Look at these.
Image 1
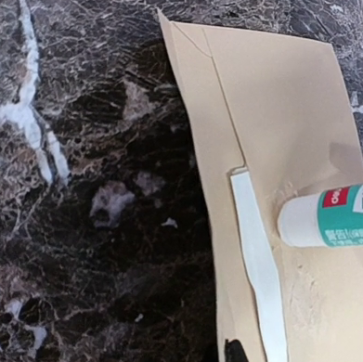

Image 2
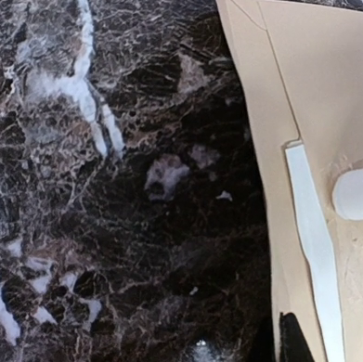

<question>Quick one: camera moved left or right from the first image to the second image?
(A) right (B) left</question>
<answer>(B)</answer>
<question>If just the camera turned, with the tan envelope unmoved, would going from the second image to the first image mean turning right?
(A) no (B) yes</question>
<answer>(B)</answer>
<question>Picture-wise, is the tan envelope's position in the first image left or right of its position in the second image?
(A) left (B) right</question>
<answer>(A)</answer>
